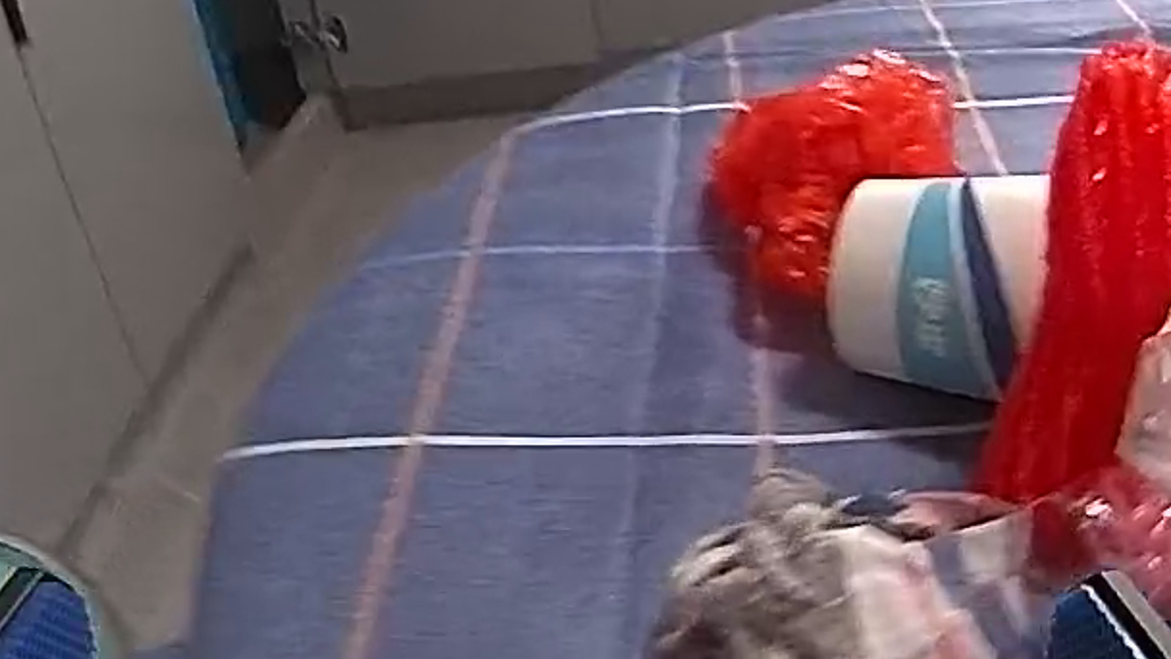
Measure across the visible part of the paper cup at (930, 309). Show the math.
Real size ≈ 5.5 cm
Opposite edges: (926, 391), (939, 177)
Size in pixels = √((939 − 926)² + (391 − 177)²) = 214 px
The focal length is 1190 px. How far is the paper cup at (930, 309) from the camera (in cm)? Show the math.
Distance from the camera = focal length × real size ÷ size in pixels = 1190 × 5.5 ÷ 214 = 30.6 cm
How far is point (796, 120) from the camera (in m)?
0.345
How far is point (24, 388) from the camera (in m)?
1.081
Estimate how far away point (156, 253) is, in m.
1.374
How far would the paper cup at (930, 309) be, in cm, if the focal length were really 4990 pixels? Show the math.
Distance from the camera = focal length × real size ÷ size in pixels = 4990 × 5.5 ÷ 214 = 128.2 cm
